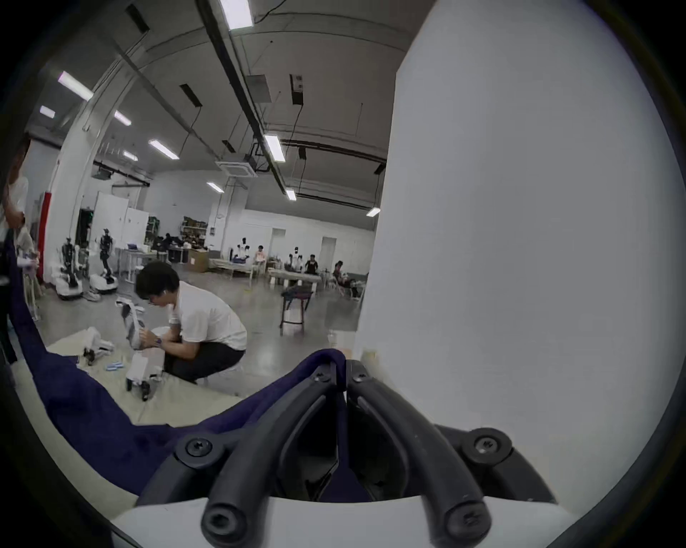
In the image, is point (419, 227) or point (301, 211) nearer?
point (419, 227)

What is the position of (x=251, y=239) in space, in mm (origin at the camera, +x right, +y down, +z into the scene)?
(-3751, -1419, 7707)

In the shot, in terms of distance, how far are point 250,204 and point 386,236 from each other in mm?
8150

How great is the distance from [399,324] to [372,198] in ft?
29.168

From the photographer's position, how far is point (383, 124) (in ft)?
15.389

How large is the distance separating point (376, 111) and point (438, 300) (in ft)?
18.937

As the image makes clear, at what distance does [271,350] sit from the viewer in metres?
2.430

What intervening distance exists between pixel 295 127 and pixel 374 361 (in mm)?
6811

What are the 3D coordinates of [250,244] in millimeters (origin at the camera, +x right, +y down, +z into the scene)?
(-3760, -1227, 7710)

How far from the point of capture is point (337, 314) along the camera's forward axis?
189.31 inches

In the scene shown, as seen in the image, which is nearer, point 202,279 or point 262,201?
point 202,279

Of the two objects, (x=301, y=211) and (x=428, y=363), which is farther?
(x=301, y=211)

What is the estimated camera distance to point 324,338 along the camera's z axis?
3.202 m

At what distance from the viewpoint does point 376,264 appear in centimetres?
121.3

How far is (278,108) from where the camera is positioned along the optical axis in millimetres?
4348

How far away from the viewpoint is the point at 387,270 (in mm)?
1026

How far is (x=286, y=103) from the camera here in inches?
163.36

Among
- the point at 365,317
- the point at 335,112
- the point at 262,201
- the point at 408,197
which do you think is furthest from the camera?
the point at 262,201

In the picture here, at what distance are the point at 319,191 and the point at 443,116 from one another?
853.1cm

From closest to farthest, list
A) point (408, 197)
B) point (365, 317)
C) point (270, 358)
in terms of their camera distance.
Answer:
1. point (408, 197)
2. point (365, 317)
3. point (270, 358)

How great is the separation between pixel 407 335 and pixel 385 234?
64.2 cm

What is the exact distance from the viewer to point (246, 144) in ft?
20.467

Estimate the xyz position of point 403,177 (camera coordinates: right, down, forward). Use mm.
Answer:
(322, -514, 970)
